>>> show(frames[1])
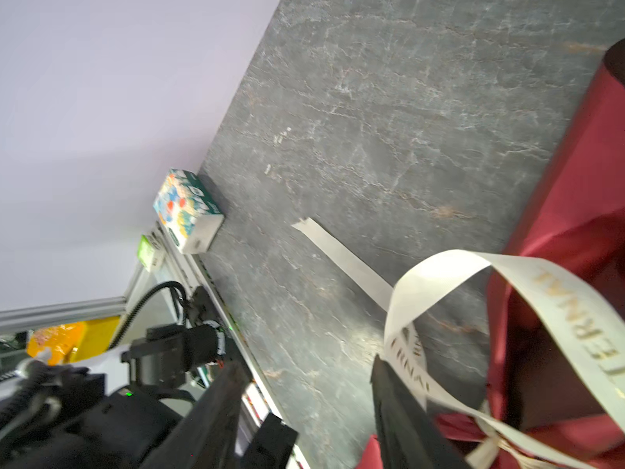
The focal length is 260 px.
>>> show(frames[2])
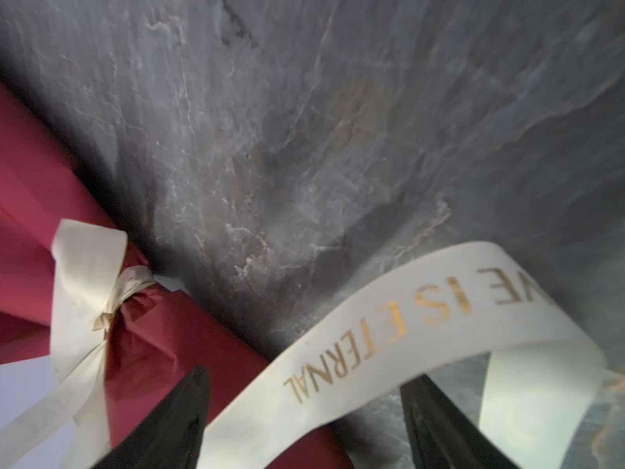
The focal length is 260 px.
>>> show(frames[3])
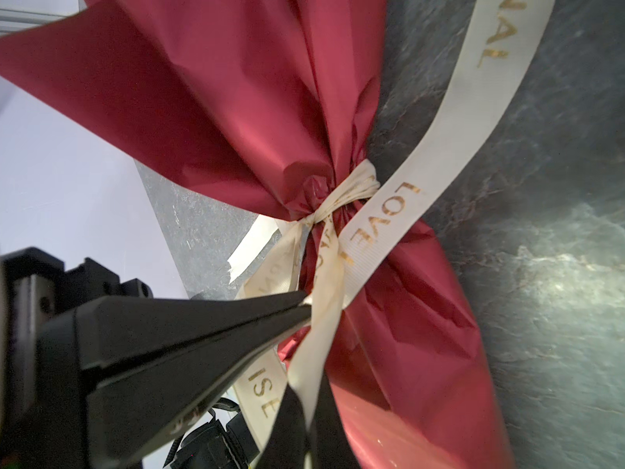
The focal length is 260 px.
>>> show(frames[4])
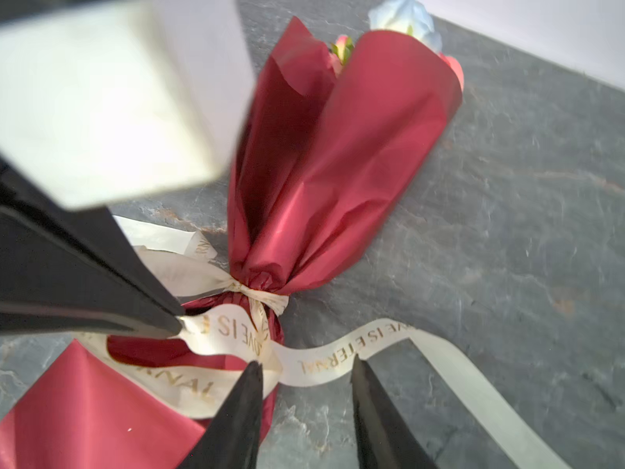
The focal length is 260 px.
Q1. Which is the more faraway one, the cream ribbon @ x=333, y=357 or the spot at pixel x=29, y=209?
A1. The cream ribbon @ x=333, y=357.

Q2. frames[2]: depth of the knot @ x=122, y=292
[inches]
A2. 6.2 in.

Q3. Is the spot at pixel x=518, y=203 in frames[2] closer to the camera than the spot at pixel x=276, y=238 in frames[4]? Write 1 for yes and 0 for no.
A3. 1

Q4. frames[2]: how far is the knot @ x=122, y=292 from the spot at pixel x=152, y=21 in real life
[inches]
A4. 5.3 in.

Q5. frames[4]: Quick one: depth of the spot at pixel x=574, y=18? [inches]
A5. 13.2 in.

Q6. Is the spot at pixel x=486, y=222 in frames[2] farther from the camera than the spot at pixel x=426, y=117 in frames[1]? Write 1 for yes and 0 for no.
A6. 0

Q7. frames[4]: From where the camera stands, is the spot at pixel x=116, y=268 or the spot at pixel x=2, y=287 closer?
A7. The spot at pixel x=2, y=287.

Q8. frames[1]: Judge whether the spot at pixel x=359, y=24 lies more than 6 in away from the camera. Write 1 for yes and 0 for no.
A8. 1

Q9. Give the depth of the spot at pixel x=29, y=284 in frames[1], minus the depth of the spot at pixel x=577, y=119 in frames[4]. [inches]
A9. 8.4 in.

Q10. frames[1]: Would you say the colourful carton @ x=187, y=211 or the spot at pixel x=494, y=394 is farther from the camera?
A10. The colourful carton @ x=187, y=211.

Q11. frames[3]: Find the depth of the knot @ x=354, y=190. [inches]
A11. 4.9 in.

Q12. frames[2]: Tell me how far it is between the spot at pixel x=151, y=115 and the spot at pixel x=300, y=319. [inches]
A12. 4.9 in.

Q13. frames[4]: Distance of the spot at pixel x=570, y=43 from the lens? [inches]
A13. 13.8 in.

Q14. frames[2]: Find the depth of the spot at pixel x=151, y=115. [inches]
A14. 5.1 in.

